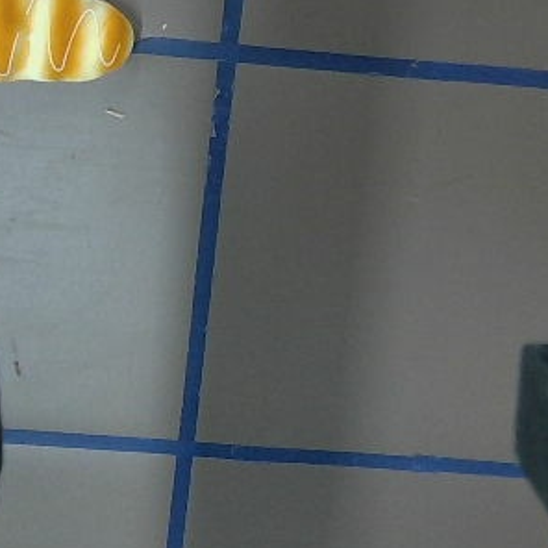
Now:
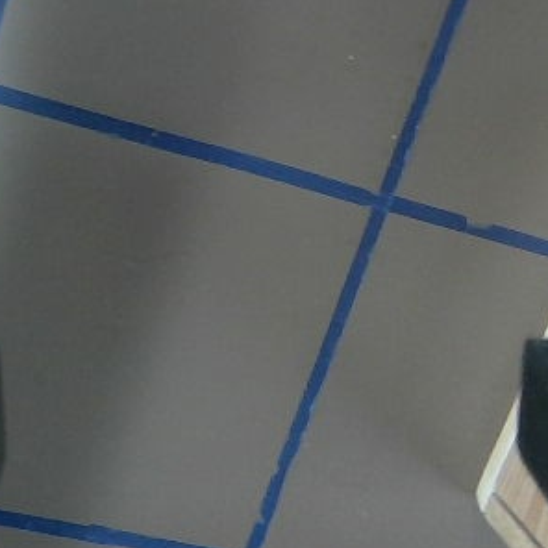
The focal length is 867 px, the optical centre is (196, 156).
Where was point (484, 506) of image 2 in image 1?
out of view
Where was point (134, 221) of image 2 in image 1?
[407, 154]
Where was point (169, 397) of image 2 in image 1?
[469, 323]
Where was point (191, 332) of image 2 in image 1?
[482, 255]
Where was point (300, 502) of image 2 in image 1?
out of view
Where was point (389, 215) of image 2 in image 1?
out of view
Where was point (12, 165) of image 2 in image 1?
[279, 121]
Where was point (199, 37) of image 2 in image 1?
out of view
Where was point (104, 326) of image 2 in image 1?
[394, 263]
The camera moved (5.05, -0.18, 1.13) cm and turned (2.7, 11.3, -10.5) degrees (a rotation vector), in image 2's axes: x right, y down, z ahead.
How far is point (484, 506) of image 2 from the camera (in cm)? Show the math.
In image 1: out of view, so can't triangulate
Depth by eye ≈ 52.8 cm
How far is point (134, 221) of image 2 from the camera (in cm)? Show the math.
In image 1: (407, 154)
Lens distortion: small
With the camera's turn undone = (407, 154) rotated by (-2.7, -11.3, 10.5) degrees = (226, 216)
Disparity in x = 226 - 134 = 92 px
Pixels from centre = 226 - 196 = 30 px
Depth = (focal length · move right - pixels from centre · move ahead) / disparity = (867 · 5.05 - 30 · 1.13) / 92 = (4378.35 - 33.9) / 92 = 4344.45 / 92 = 47.2 cm
